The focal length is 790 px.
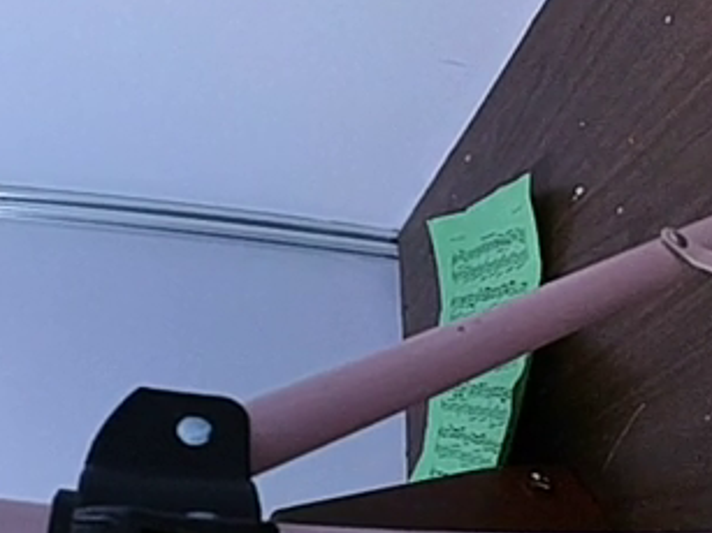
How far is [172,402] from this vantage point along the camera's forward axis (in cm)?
12.3

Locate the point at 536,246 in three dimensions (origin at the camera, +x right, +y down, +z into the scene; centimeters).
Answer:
(13.2, -1.5, 56.6)

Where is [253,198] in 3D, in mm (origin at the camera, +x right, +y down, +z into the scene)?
(-116, -78, 893)

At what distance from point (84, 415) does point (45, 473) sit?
0.075m

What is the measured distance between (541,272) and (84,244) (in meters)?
0.538

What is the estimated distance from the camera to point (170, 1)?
2.034ft

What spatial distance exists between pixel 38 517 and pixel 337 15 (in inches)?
23.55

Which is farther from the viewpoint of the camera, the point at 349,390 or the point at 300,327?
the point at 300,327

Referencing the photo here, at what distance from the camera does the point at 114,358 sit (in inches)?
32.06

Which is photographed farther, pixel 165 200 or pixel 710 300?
pixel 165 200

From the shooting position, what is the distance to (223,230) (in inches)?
35.93

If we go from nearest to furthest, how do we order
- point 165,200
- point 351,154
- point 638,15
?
point 638,15 < point 351,154 < point 165,200

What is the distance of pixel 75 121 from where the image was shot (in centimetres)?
75.5

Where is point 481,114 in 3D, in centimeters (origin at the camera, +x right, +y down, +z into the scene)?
(11.7, -14.0, 71.8)

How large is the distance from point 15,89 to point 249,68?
231 millimetres

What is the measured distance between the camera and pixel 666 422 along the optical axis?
407 millimetres

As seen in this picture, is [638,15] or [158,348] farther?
[158,348]

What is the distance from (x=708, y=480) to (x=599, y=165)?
0.226 metres

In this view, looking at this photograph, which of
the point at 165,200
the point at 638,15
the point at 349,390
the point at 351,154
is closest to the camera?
the point at 349,390

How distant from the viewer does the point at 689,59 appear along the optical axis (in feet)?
1.386

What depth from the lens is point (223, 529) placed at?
93 millimetres

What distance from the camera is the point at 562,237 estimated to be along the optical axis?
0.550 meters

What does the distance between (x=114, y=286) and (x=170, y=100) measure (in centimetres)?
23.6
